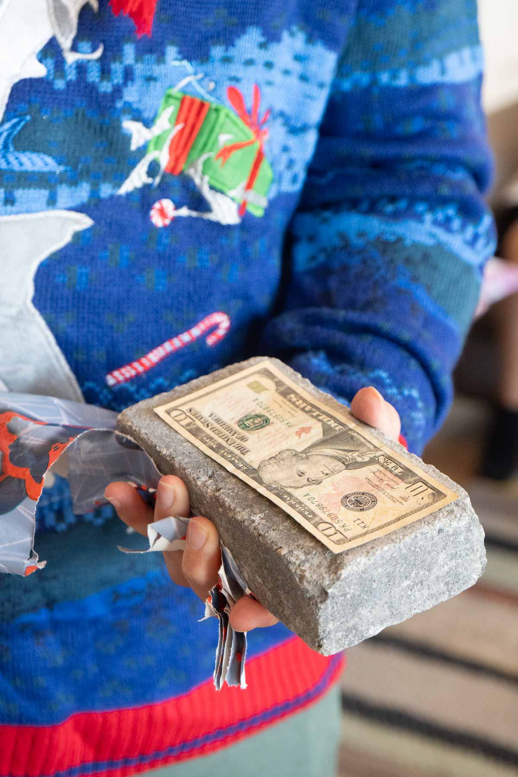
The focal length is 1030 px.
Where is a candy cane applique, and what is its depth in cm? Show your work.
Location: (172, 348)
Edge pixels: (107, 382), (228, 317)
Size in pixels = sqrt((228 - 107)^2 + (382 - 317)^2) = 137 px
Real size: about 8.5 cm
Depth = focal length * real size / size in pixels = 1030 * 8.5 / 137 = 63.9 cm
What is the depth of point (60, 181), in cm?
58.5
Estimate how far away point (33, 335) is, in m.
0.596
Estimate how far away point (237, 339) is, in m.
0.663
